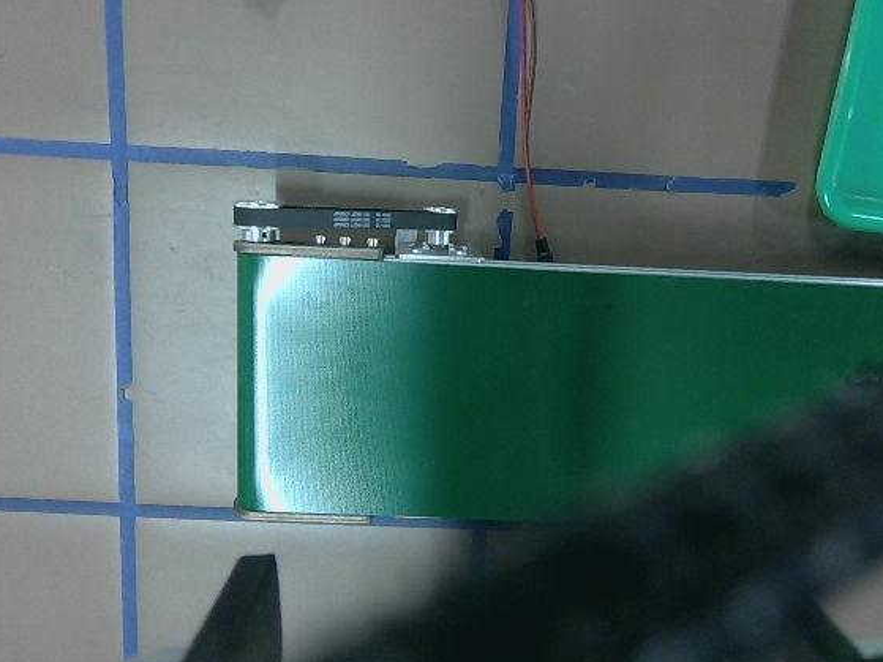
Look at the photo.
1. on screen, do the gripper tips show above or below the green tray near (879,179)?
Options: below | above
below
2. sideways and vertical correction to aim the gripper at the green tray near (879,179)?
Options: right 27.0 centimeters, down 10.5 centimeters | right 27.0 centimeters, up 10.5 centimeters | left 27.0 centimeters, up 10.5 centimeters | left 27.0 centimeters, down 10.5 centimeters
right 27.0 centimeters, up 10.5 centimeters
